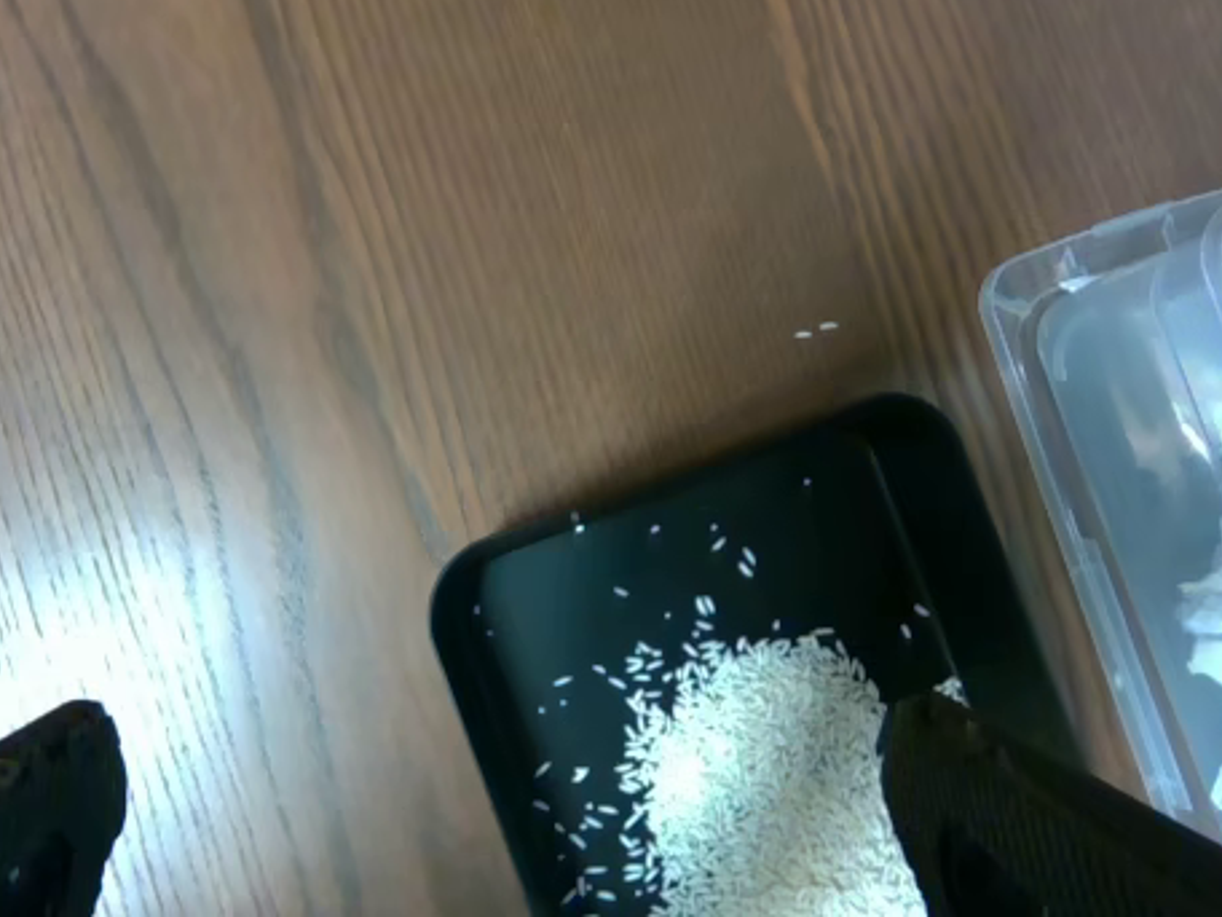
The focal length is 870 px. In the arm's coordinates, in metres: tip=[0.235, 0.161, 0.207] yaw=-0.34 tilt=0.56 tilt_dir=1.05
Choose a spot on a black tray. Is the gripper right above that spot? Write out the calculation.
Black tray: at (850, 502)
Going straight down, the gripper lands at: (430, 589)
Gap right in the image ≈ 0.153 m
Gap up in the image ≈ 0.031 m
Image right, in the arm's axes = (cos(yaw), sin(yaw)) = (cos(-0.34), sin(-0.34)) = (0.943, -0.333)
Image up, in the arm's axes = (-sin(yaw), cos(yaw)) = (0.333, 0.943)
Move = gap right × image right + gap up × image up = 0.153 × (0.943, -0.333) + 0.031 × (0.333, 0.943) = (0.155, -0.022) m
Target = tip + move = (0.235, 0.161) + (0.155, -0.022) = (0.390, 0.139) m
Length of the move = √(0.155² + (-0.022)²) = 0.157 m
Lined up (within 0.02 m)? 0.157 ≥ 0.02, so no
